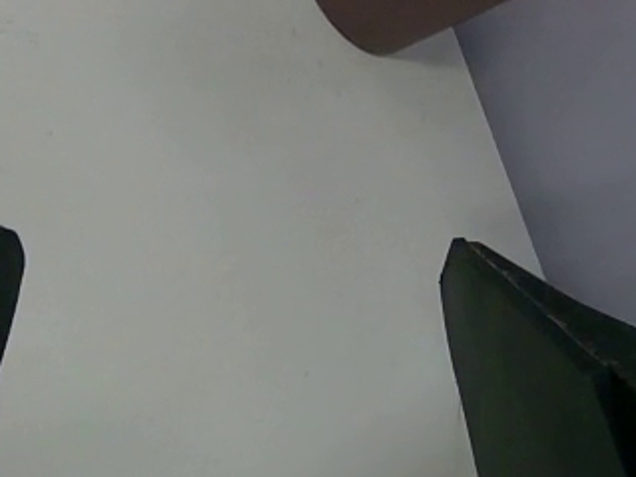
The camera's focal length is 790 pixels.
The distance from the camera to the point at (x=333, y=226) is 24.1 in.
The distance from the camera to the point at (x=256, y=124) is 22.7 in.
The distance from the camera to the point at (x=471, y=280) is 5.2 in.
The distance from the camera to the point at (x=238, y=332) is 20.0 in.
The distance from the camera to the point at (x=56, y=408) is 15.8 in.
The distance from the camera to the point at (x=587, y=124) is 33.4 in.
